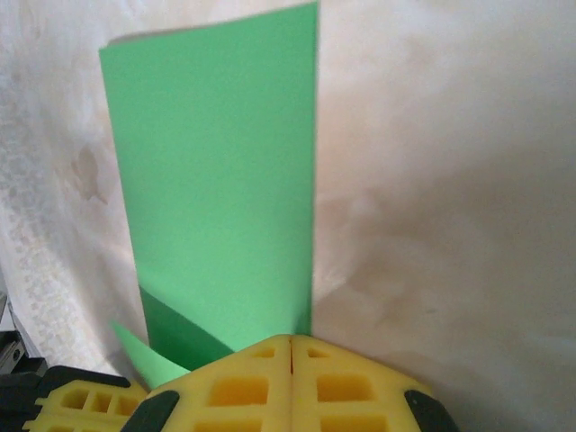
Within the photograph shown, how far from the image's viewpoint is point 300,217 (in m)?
0.08

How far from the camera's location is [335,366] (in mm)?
73

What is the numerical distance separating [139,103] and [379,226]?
0.10 metres

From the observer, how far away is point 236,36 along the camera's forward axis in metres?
0.08

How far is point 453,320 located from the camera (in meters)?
0.06

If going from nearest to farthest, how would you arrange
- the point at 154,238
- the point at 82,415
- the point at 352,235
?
the point at 352,235 < the point at 154,238 < the point at 82,415

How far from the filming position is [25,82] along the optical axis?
0.22 m

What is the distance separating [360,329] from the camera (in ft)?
0.26

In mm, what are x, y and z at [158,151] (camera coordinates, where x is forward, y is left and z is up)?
(121, 44, 23)

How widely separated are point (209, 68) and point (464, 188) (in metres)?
0.07

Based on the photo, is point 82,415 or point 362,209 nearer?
point 362,209

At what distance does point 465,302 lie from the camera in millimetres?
60

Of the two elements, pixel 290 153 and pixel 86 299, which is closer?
pixel 290 153

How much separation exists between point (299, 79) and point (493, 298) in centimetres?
5.5

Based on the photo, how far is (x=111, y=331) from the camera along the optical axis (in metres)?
0.22

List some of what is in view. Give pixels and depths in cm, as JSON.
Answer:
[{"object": "paper", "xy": [216, 180], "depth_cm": 10.2}]

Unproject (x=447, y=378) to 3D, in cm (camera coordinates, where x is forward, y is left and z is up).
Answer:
(6.6, -3.0, -3.0)
